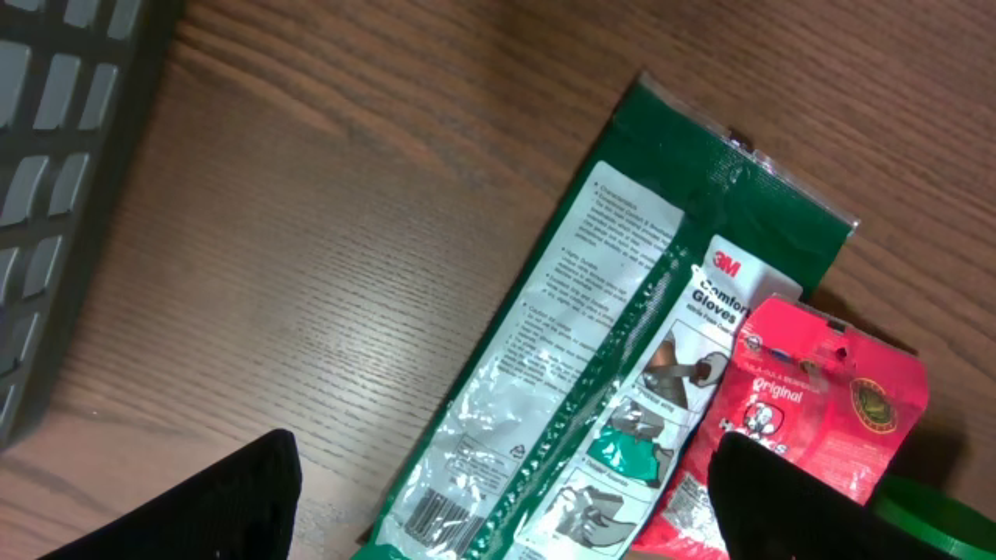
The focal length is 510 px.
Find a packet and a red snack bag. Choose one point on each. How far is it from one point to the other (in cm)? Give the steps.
Packet: pixel (687, 234), depth ≈ 25.1 cm
Red snack bag: pixel (820, 394), depth ≈ 24.9 cm
Difference in the image plane ≈ 10.4 cm
Depth difference = 25.1 − 24.9 = 0.2 cm
Total distance = √(difference in the image plane² + depth difference²) = √(10.4² + 0.2²) = 10.4 cm
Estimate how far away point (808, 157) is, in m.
0.26
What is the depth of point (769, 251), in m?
0.26
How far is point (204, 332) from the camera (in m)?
0.26
